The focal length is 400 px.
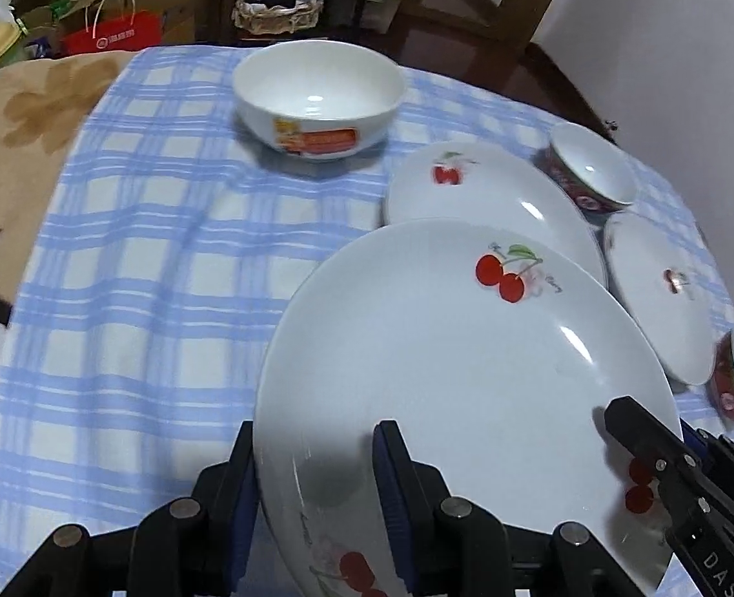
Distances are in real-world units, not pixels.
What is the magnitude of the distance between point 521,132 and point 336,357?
393 mm

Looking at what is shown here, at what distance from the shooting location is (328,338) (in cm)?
13.6

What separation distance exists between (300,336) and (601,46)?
2.040 meters

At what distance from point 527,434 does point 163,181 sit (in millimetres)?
267

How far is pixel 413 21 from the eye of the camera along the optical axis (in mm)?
1604

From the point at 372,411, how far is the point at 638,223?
0.388 meters

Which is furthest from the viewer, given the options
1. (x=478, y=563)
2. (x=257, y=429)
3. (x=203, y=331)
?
(x=203, y=331)

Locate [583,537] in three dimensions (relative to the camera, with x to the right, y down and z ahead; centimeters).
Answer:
(4.8, 4.8, 6.4)

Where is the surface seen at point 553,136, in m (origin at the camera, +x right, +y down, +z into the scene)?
(0.191, -0.165, 0.348)

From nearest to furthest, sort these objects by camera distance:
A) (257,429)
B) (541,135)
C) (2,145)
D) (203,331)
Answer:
(257,429)
(203,331)
(2,145)
(541,135)

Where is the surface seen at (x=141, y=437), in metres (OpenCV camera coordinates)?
(-0.115, 0.071, 0.172)

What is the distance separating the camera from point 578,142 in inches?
14.74

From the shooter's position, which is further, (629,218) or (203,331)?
(629,218)

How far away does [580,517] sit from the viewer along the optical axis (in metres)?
0.129

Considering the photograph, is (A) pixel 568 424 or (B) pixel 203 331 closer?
(A) pixel 568 424

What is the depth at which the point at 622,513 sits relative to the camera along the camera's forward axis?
13.0 cm

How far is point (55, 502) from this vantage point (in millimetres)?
142

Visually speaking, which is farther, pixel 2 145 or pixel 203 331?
pixel 2 145

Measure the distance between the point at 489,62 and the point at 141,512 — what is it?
203.1cm

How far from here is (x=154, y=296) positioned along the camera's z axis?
207 millimetres

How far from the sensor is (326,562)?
0.095 metres

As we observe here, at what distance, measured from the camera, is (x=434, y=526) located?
73mm

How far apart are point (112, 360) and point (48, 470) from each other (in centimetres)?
7.5
